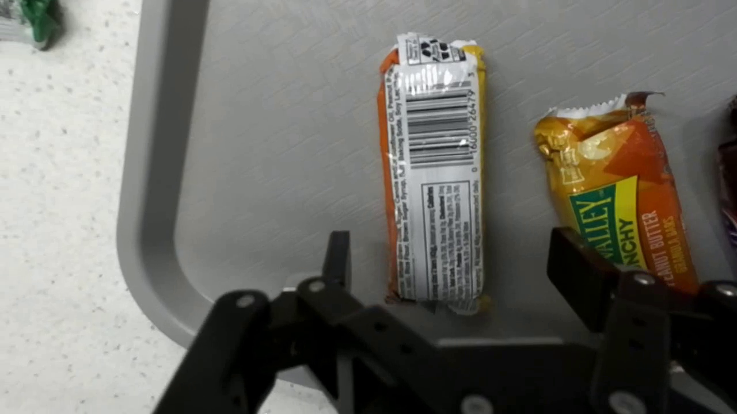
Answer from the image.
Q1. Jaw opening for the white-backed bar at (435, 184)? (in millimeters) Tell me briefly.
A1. The width of the white-backed bar at (435, 184) is 39 millimeters.

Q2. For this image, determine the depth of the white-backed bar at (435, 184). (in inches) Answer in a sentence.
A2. The distance between the lens and the white-backed bar at (435, 184) is 6.5 inches.

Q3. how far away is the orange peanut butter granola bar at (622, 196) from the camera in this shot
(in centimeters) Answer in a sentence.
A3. The orange peanut butter granola bar at (622, 196) has a depth from the camera of 16.2 centimeters.

